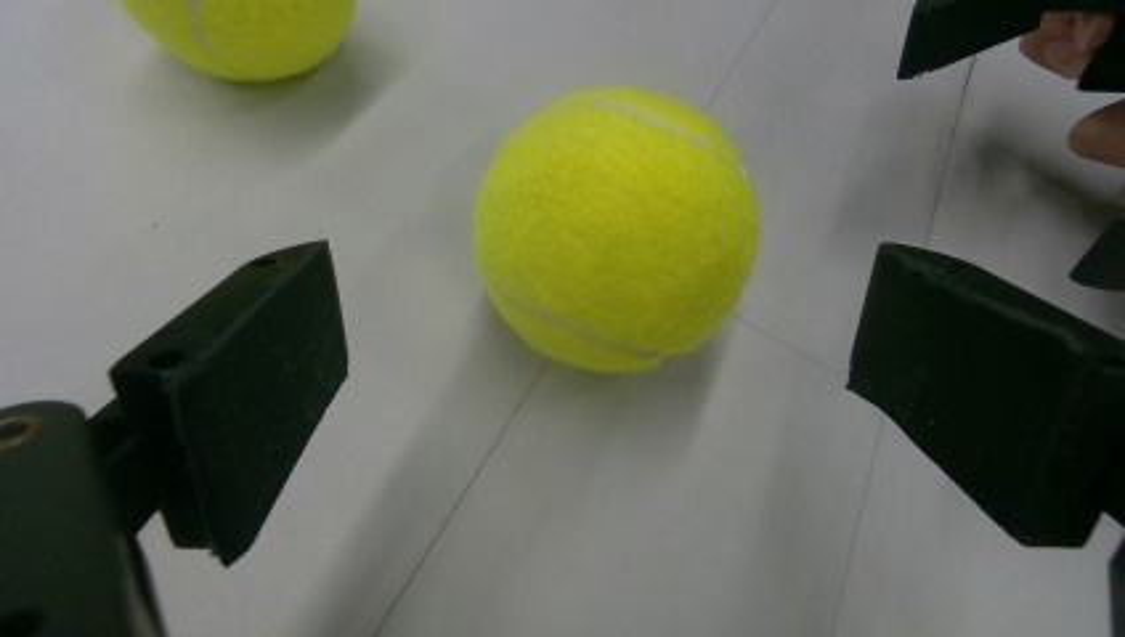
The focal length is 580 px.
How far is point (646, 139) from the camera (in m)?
0.113
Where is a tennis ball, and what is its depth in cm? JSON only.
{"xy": [619, 200], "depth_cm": 11.0}
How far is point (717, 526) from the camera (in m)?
0.144
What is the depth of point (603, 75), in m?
0.220
